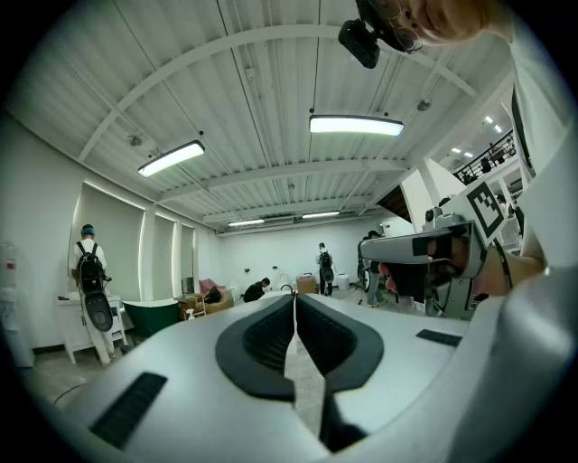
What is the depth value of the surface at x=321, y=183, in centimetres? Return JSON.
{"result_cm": 294.6}

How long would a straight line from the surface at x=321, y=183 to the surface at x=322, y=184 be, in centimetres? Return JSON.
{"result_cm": 8.5}

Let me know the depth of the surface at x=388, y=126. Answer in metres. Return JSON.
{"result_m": 1.105}

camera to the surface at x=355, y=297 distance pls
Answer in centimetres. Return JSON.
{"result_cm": 329.3}

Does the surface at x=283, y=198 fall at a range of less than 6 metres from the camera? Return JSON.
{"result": true}

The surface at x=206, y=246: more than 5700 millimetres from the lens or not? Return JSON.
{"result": false}

